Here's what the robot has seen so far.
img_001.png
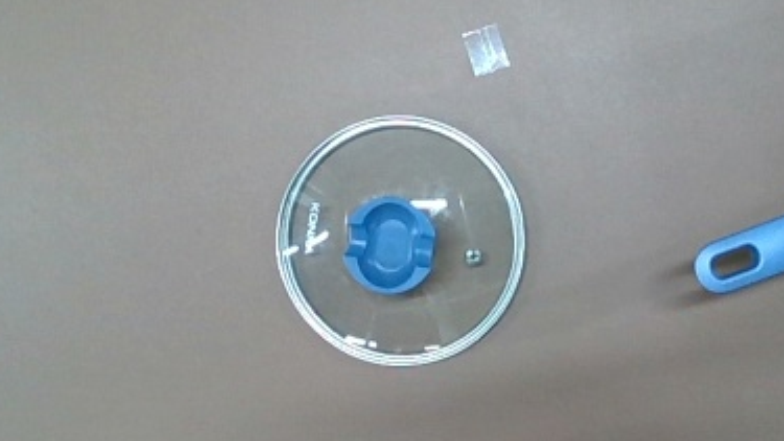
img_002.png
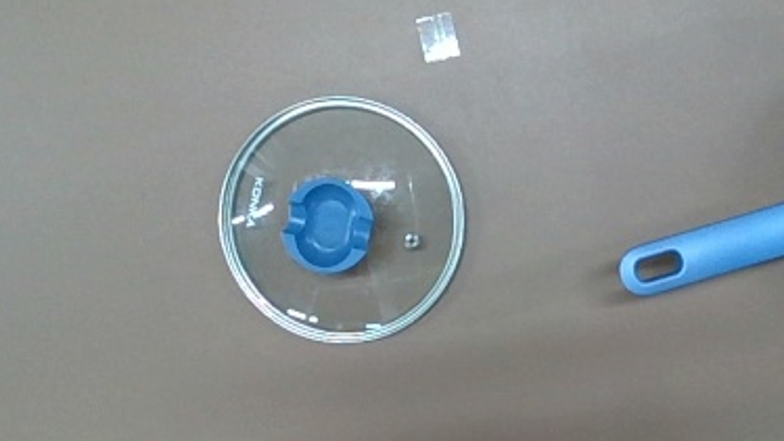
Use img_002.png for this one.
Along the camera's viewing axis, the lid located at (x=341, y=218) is 52 cm out.
